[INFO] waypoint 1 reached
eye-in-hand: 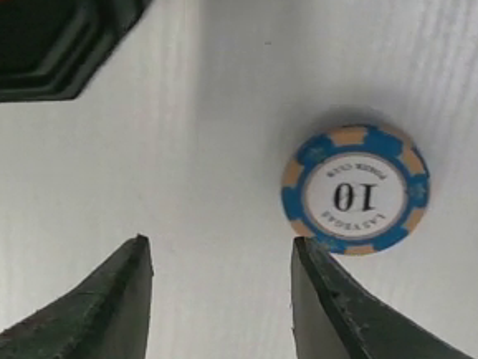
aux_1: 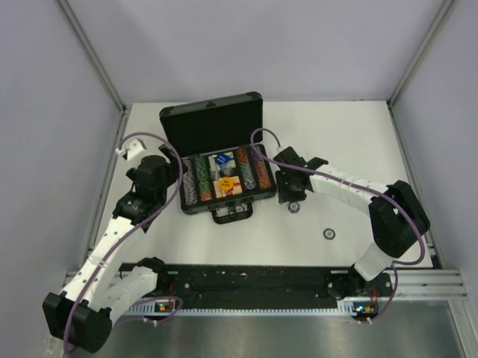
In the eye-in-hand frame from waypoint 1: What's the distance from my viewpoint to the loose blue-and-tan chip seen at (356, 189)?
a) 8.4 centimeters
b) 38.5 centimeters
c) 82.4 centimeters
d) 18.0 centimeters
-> d
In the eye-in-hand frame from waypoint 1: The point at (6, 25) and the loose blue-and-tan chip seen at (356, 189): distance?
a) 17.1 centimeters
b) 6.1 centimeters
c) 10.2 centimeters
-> c
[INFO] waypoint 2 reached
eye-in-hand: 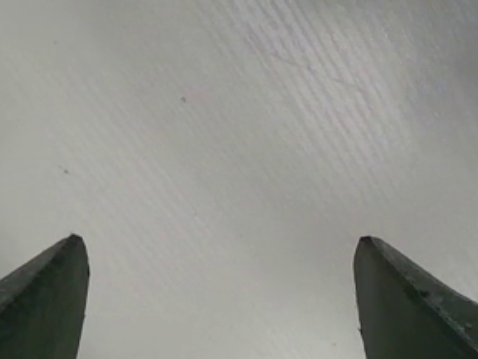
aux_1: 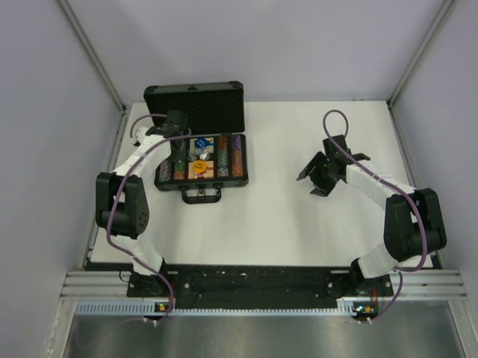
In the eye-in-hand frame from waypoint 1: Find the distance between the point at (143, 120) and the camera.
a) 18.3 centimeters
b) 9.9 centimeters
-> a
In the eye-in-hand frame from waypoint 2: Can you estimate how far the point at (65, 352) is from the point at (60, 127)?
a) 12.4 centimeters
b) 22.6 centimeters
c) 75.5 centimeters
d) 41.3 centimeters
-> a
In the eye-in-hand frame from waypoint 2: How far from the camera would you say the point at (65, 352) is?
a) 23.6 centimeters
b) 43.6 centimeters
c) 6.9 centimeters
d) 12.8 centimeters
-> d
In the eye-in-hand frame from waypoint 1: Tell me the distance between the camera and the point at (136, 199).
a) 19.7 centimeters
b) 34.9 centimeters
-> a
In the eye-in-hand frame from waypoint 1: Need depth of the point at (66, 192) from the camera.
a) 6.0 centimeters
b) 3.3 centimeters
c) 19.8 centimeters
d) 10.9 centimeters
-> c
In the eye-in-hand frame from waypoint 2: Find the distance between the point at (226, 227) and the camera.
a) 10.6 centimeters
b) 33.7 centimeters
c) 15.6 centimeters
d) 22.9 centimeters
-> d
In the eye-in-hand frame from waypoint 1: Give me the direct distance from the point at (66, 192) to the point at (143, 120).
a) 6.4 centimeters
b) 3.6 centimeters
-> b
